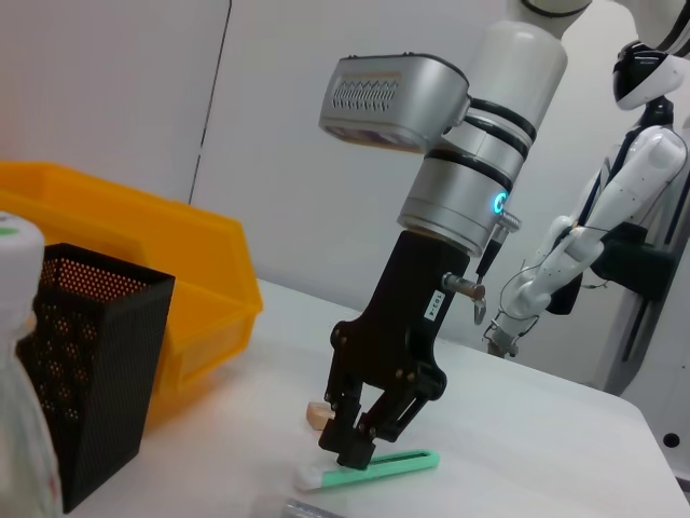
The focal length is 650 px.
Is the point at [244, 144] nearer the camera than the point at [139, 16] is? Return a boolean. false
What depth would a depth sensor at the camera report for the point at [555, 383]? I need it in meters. 0.72 metres
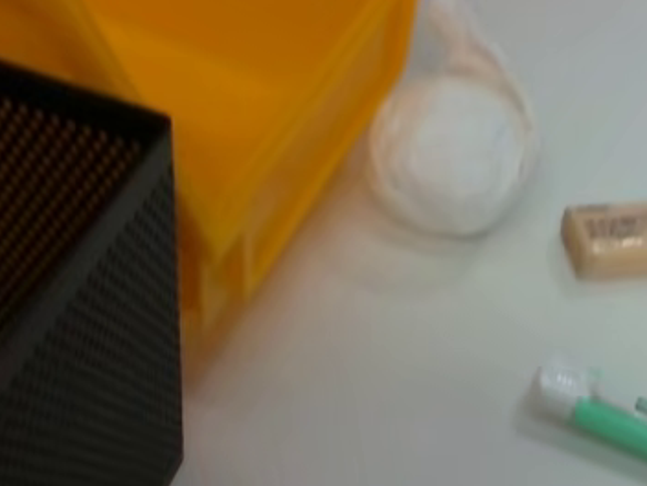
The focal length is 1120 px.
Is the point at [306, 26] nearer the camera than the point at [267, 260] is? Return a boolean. false
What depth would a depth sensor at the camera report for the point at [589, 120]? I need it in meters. 0.40 metres
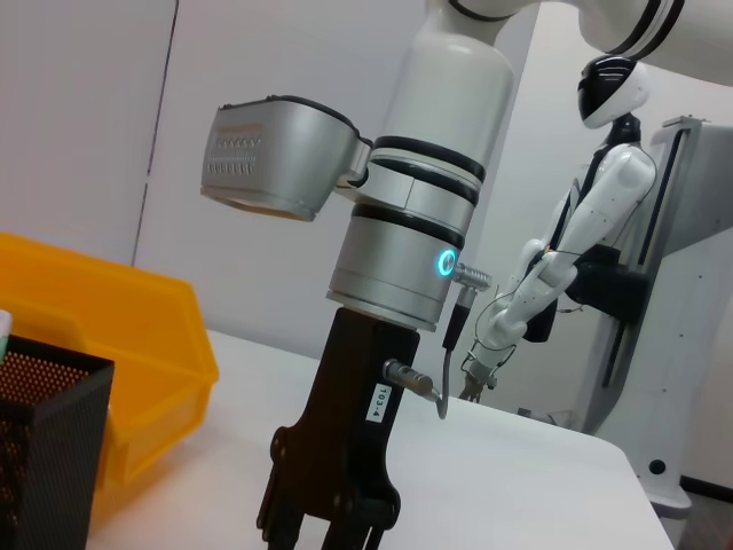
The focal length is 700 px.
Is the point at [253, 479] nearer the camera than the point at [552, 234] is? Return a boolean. true
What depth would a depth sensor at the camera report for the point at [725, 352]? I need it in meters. 2.60 metres
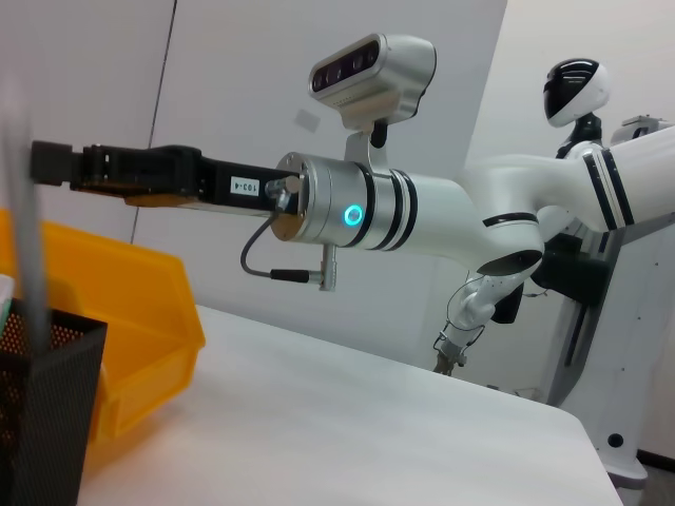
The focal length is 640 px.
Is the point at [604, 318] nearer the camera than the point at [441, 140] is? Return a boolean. false
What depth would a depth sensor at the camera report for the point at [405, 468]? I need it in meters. 0.51 metres
